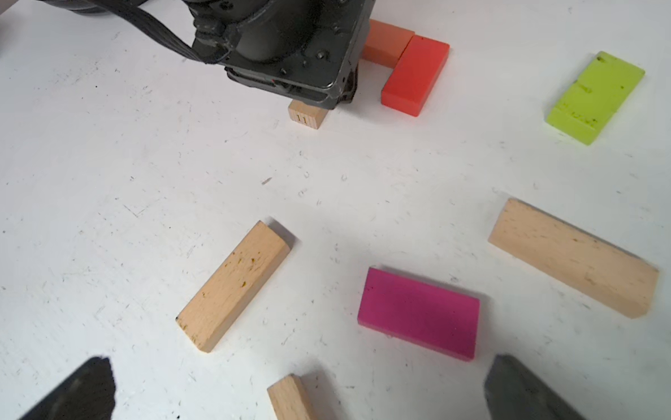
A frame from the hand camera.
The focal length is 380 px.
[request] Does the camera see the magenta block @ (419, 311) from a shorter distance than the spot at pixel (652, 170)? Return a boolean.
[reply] true
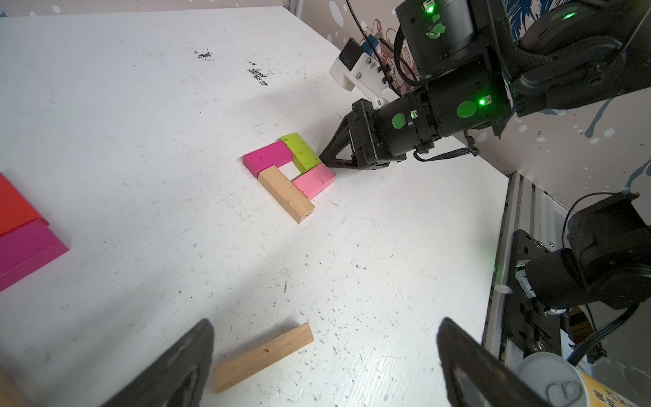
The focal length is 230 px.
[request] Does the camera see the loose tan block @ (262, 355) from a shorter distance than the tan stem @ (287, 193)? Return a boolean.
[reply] true
